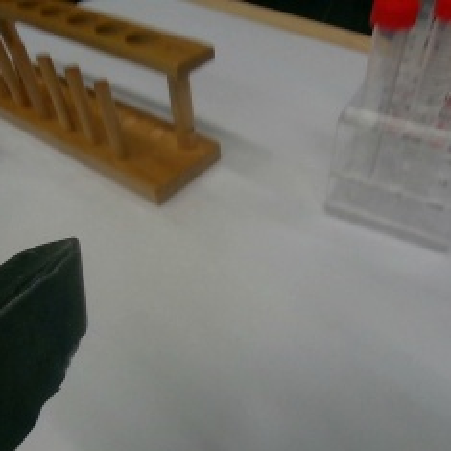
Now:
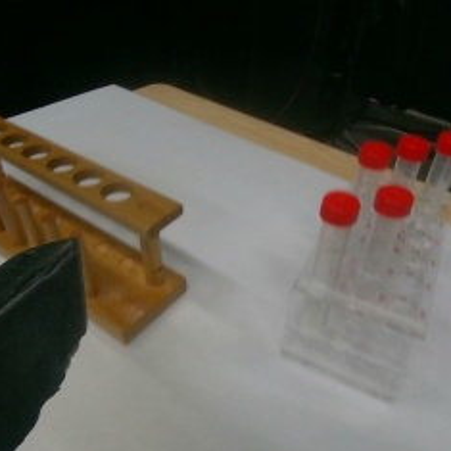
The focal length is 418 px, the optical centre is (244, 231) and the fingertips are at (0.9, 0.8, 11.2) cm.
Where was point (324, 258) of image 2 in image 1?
[376, 79]
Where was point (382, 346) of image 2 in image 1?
[441, 180]
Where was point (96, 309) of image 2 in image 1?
[127, 170]
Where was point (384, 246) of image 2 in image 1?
[447, 51]
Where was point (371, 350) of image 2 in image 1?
[427, 188]
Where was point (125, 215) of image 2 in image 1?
[151, 56]
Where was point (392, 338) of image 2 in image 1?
out of view
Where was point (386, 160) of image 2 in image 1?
out of view
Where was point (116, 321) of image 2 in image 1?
[148, 180]
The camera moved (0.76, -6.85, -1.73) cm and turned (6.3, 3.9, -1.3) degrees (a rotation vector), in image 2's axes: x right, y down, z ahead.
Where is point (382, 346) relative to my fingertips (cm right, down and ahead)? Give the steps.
Match in image 1: (441, 180)
Lens distortion: small
With the camera's turn undone = (441, 180) rotated by (-6.3, -3.9, 1.3) degrees = (407, 231)
Parallax in y = 231 - 346 = -115 px
Pixels from centre = 231 - 231 = 0 px
Depth = (focal length * move down - pixels from centre * move ahead) / parallax = (418 * (-6.85) - 0 * (-1.73)) / (-115) = (-2863.3 - 0) / (-115) = -2863.3 / (-115) = 24.9 cm
Right of the camera = (x - centre x) * depth / focal length = (382 - 244) * 24.9 / 418 = 8.2 cm
Down from the camera = (y - centre y) * depth / focal length = (346 - 231) * 24.9 / 418 = 6.9 cm
Offset = (right, down, depth) - fingertips = (8.2, 6.9, 24.9) - (0.9, 0.8, 11.2) = (7.3, 6.1, 13.7) cm
Between the fingers? no
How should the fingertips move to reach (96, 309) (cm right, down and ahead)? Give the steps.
Match in image 1: (127, 170)
Lens distortion: small
With the camera's turn undone = (127, 170) rotated by (-6.3, -3.9, 1.3) degrees = (98, 213)
Parallax in y = 213 - 309 = -96 px
Pixels from centre = 213 - 231 = -18 px
Depth = (focal length * move down - pixels from centre * move ahead) / parallax = (418 * (-6.85) - (-18) * (-1.73)) / (-96) = (-2863.3 - 31.14) / (-96) = -2894.44 / (-96) = 30.2 cm
Right of the camera = (x - centre x) * depth / focal length = (96 - 244) * 30.2 / 418 = -10.7 cm
Down from the camera = (y - centre y) * depth / focal length = (309 - 231) * 30.2 / 418 = 5.6 cm
Offset = (right, down, depth) - fingertips = (-10.7, 5.6, 30.2) - (0.9, 0.8, 11.2) = (-11.6, 4.8, 19.0) cm
Between the fingers? no
